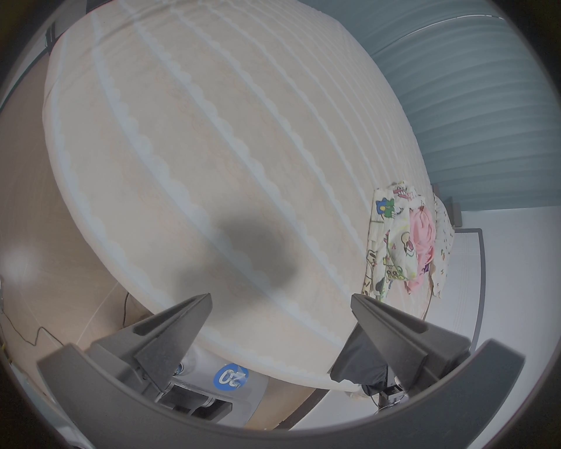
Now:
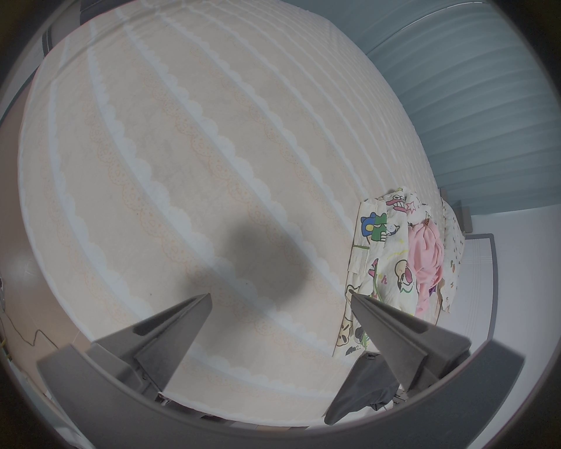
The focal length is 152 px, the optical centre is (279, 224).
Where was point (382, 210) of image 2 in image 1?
[390, 196]
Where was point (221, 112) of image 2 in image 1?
[290, 113]
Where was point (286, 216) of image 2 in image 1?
[334, 194]
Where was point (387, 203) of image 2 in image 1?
[394, 191]
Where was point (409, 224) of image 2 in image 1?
[409, 208]
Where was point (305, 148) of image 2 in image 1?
[341, 147]
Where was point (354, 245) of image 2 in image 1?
[371, 220]
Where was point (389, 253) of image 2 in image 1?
[396, 227]
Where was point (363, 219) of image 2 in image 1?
[377, 202]
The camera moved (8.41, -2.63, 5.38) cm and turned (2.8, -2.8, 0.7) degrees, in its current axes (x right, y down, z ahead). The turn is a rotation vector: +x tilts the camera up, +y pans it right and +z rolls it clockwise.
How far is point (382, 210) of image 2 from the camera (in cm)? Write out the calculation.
In image 1: (390, 196)
Lens distortion: too large to triangulate
Depth: about 20.4 cm
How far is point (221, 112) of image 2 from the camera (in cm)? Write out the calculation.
In image 1: (290, 113)
Lens distortion: too large to triangulate
Depth: about 13.4 cm
